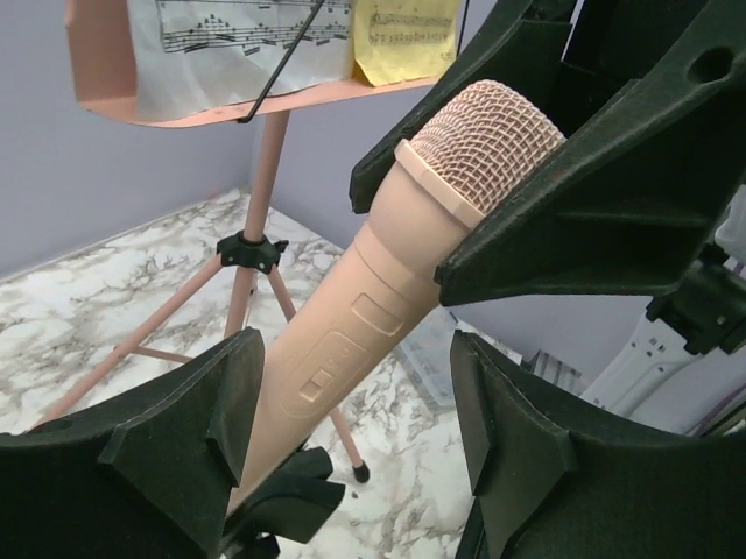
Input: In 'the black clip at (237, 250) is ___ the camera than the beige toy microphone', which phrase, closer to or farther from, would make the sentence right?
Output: farther from
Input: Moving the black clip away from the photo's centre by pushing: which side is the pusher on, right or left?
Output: right
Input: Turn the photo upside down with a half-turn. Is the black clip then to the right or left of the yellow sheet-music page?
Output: right
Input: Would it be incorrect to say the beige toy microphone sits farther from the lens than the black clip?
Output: yes
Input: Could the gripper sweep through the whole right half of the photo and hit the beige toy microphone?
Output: yes
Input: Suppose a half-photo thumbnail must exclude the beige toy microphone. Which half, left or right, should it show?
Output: left
